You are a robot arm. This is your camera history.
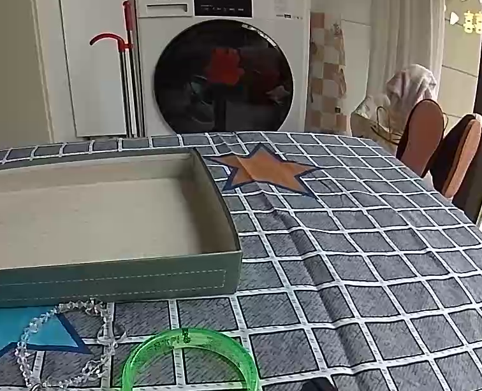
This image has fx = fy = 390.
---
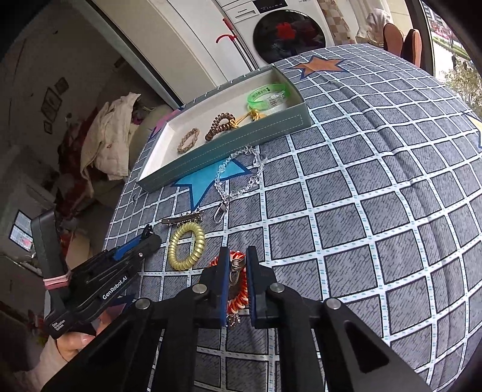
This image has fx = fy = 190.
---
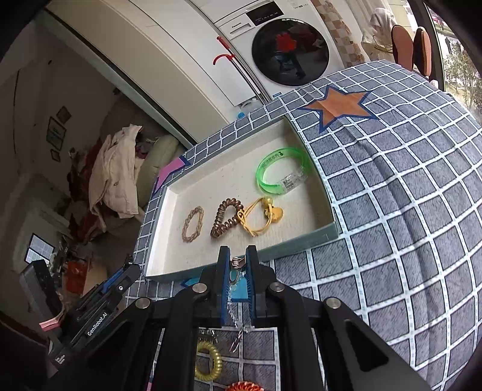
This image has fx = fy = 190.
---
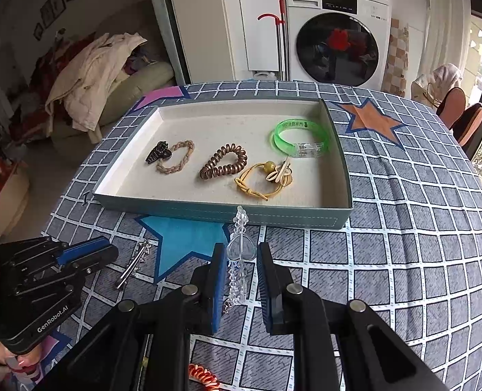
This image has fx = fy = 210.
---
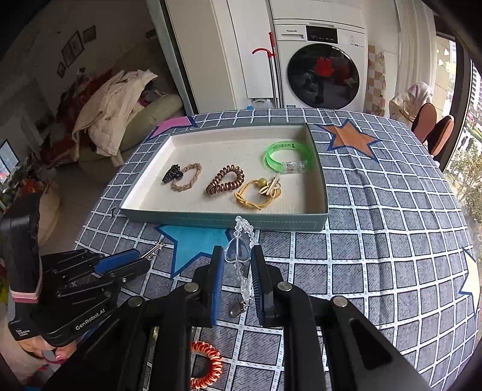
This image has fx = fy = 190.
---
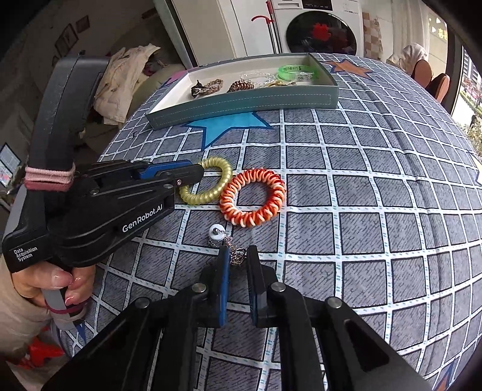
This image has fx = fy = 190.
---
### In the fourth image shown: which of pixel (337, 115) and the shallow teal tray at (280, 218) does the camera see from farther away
pixel (337, 115)

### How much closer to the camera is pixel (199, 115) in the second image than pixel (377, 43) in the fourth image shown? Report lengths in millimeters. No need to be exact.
353 mm

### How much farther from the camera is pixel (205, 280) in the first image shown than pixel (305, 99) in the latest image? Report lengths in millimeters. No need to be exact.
62 mm

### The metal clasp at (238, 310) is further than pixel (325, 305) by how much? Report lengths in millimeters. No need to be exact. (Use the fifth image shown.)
102 mm

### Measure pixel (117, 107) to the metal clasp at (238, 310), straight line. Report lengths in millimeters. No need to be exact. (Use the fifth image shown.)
1188 mm

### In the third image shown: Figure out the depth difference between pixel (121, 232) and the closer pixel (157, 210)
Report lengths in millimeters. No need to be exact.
845 mm

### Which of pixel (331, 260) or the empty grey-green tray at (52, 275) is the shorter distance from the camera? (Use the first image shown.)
the empty grey-green tray at (52, 275)

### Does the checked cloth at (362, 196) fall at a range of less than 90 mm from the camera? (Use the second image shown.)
nope

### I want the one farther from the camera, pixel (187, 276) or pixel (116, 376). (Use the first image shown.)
pixel (187, 276)

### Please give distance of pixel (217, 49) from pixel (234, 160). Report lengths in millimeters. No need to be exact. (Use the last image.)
1084 mm

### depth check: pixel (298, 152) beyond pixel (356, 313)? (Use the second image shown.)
yep

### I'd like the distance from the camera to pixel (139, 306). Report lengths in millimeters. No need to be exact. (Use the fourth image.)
65 mm

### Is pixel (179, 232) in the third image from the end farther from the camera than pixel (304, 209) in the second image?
yep

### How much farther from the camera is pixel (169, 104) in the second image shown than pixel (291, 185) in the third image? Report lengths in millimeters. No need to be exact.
860 mm

